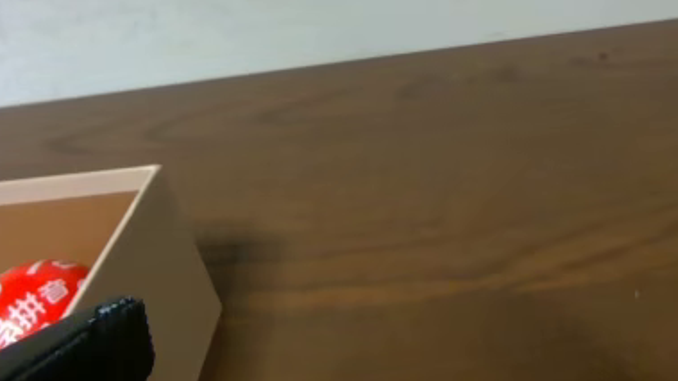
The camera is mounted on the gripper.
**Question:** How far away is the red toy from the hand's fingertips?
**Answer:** 22.5 cm

